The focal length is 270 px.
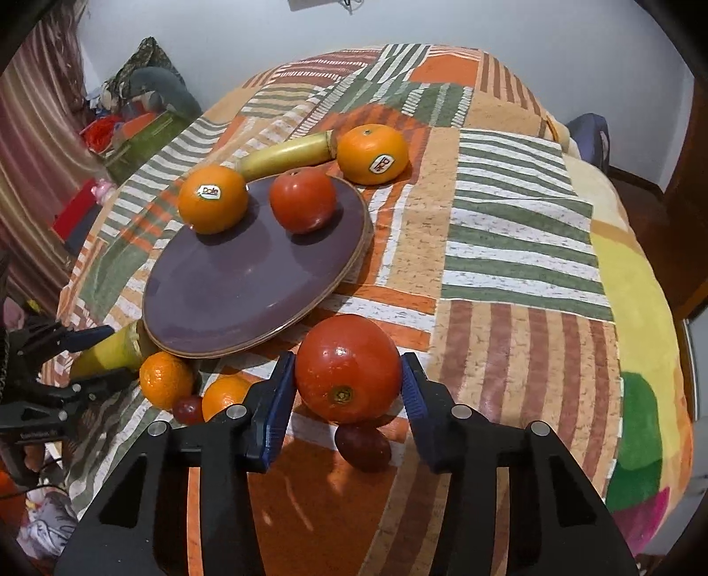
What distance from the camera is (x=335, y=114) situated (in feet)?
1.09

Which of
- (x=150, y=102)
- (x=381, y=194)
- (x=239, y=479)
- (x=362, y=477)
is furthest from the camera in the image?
(x=150, y=102)

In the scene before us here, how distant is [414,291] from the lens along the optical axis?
0.16 m

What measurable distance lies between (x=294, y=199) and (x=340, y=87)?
0.33m

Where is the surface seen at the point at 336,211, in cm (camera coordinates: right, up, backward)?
(-0.7, 6.2, -20.1)

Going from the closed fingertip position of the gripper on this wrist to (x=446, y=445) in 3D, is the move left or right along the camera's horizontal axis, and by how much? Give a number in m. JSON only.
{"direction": "right", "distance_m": 0.027}

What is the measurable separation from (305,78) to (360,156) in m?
0.37

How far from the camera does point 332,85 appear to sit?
0.35 m

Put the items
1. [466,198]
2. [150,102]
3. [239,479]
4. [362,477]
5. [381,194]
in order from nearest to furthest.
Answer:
[239,479], [362,477], [466,198], [381,194], [150,102]

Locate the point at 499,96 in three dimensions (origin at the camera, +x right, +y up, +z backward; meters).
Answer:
(0.244, 0.313, -0.299)

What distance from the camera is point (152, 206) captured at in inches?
11.06

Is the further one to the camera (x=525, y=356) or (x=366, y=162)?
(x=366, y=162)

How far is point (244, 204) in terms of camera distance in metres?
0.22

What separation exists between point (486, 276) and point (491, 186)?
0.09m

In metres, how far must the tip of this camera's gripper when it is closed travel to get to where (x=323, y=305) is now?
0.04

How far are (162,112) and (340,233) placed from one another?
1.64 m

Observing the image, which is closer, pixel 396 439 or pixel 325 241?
pixel 396 439

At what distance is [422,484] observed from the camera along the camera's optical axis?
98 millimetres

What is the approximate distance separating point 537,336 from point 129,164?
172.7 centimetres

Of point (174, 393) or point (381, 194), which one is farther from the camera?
point (381, 194)

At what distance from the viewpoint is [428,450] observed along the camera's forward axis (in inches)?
2.68

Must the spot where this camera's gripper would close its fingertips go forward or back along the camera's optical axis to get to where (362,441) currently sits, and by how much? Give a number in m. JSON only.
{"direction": "back", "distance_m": 0.025}

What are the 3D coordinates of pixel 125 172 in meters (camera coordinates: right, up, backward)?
(-1.249, 0.686, -1.057)

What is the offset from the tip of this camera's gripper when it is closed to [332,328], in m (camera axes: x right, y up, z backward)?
(-0.006, 0.023, 0.022)

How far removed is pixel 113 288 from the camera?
22.5 cm

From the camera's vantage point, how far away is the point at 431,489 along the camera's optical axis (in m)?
0.10

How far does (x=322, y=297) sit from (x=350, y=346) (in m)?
0.05
